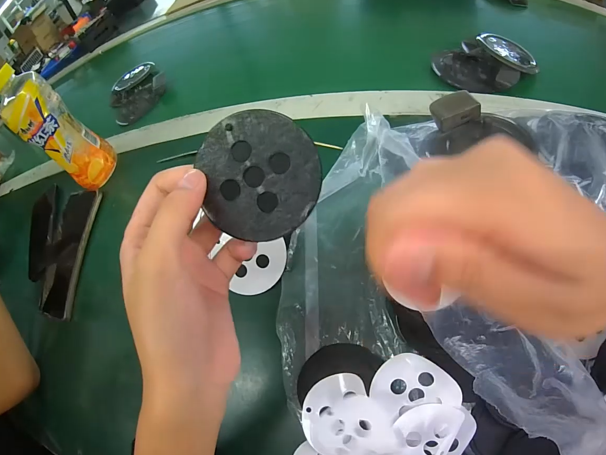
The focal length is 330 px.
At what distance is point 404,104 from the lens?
0.992ft

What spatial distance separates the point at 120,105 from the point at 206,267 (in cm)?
43.2

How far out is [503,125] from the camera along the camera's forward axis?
0.767 feet

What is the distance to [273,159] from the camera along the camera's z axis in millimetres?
150

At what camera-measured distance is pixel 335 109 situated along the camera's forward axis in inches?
12.56

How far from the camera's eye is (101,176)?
357 millimetres

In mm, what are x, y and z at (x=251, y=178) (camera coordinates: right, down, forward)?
(-25, -23, 153)

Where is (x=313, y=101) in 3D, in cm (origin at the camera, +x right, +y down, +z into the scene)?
(0.8, -13.5, 33.2)

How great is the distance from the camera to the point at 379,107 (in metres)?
0.310

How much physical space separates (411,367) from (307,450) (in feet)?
0.303

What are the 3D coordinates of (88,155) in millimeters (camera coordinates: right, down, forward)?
(-268, -92, 331)

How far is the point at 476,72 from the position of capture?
30.9 cm

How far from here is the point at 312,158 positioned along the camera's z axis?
149 mm

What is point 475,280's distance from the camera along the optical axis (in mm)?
78
